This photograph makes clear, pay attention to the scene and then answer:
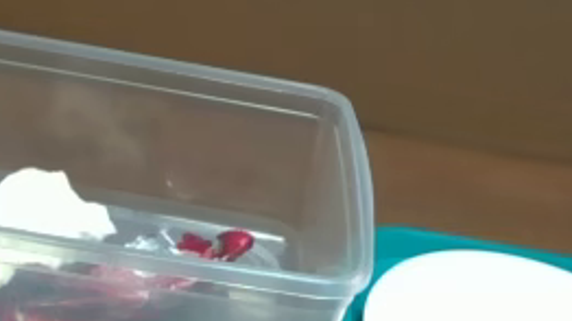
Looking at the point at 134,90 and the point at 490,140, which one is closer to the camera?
the point at 134,90

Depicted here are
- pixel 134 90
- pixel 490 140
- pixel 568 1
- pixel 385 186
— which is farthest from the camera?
pixel 490 140

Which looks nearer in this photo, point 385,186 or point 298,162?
point 298,162

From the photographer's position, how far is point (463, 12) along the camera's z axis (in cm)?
58.7

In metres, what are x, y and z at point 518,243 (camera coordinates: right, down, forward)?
(0.162, 0.058, 0.502)

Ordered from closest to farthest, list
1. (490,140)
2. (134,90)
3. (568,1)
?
(134,90)
(568,1)
(490,140)

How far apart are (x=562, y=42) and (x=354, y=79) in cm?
17.1

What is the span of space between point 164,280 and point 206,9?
15.36 inches

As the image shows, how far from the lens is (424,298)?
39.1 centimetres

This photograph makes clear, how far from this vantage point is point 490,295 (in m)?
0.411

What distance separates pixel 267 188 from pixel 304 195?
0.025 meters

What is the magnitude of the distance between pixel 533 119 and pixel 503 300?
26.3 centimetres

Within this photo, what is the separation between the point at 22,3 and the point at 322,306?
1.510 ft

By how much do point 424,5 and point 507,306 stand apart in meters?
0.273

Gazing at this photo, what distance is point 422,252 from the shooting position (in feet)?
1.480

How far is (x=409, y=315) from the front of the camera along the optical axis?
0.375 m

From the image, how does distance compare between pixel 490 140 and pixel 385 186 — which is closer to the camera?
pixel 385 186

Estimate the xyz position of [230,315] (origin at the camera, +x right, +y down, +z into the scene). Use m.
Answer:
(-0.020, 0.056, 0.251)

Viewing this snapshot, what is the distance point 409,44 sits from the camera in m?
0.601

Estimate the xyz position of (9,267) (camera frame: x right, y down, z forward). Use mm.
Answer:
(-98, 38, 244)

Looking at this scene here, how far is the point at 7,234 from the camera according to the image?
9.23 inches

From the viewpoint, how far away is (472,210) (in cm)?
53.3

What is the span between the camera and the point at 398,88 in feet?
2.030
